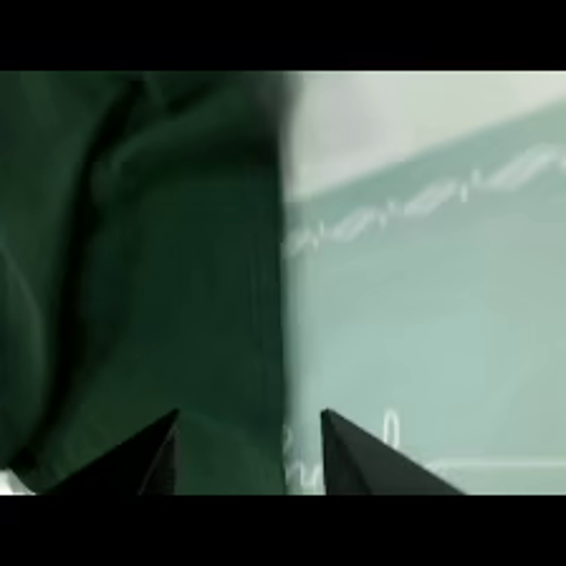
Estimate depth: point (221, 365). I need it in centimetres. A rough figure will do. 34 cm
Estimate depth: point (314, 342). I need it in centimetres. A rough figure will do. 29 cm
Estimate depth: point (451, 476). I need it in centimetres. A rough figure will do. 26 cm
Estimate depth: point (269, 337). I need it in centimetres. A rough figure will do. 31 cm
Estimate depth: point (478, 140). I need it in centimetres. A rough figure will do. 21 cm
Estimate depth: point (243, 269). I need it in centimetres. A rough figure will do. 30 cm
